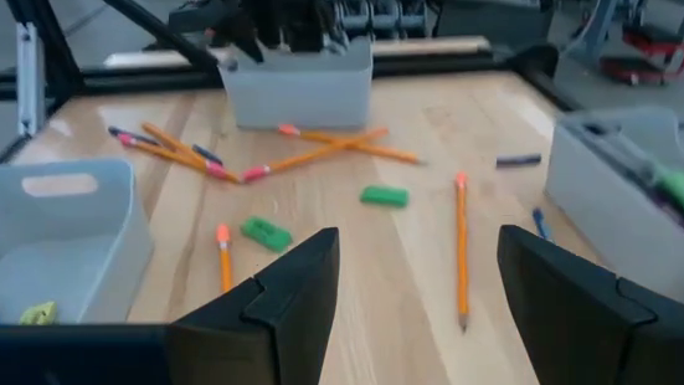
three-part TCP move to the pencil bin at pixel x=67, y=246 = 0.29 meters left, then 0.13 meters down, then 0.21 meters forward
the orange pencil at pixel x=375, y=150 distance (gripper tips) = 0.38 meters
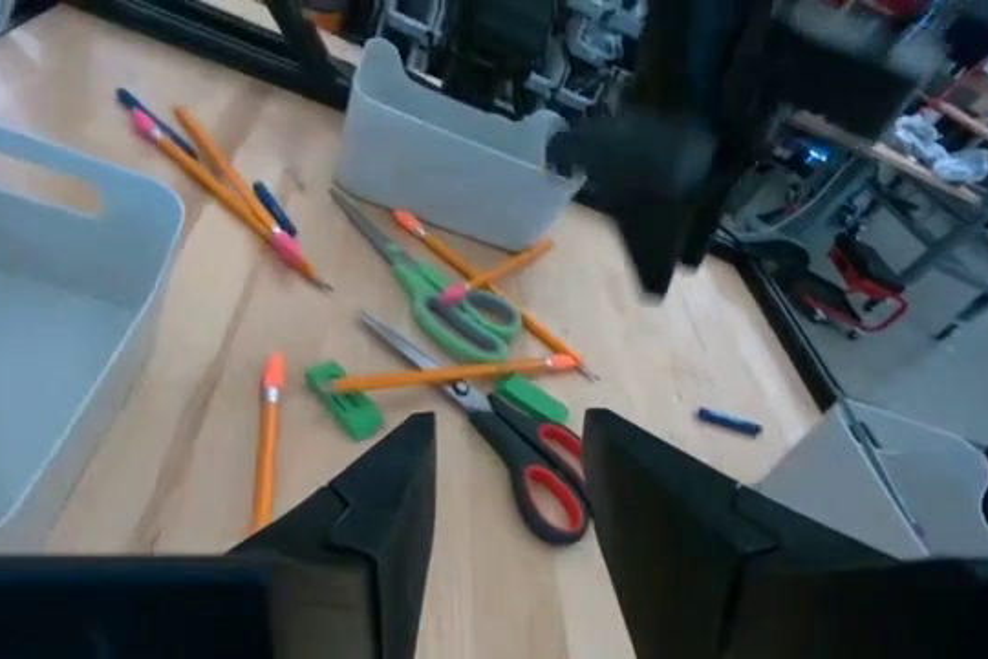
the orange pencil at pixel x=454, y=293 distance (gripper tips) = 0.30 meters
